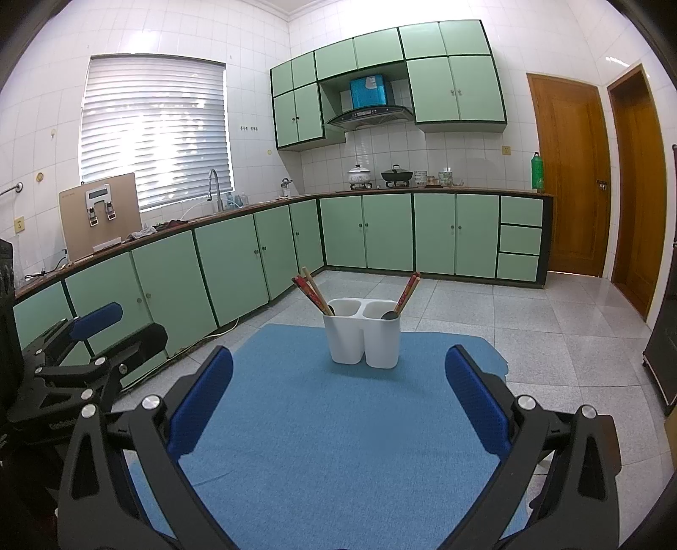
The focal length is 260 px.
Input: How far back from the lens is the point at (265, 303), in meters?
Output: 1.950m from the camera.
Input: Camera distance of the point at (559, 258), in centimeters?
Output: The camera is 193.1cm from the point at (559, 258).
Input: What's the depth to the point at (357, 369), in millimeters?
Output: Estimated at 505mm.
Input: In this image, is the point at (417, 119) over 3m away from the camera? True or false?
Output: false
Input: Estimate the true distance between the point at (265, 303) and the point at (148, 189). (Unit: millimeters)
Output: I get 1321mm.
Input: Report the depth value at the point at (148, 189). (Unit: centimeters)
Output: The depth is 150.3cm.
